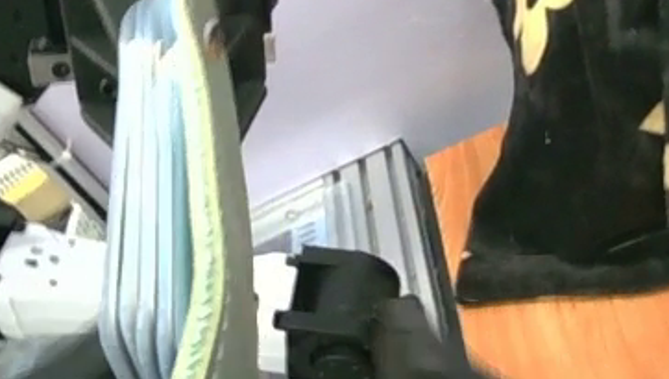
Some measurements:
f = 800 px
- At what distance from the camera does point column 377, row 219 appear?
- 74.5 centimetres or so.
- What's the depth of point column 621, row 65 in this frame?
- 49.7 centimetres or so.
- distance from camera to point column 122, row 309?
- It's roughly 9.6 centimetres from the lens.
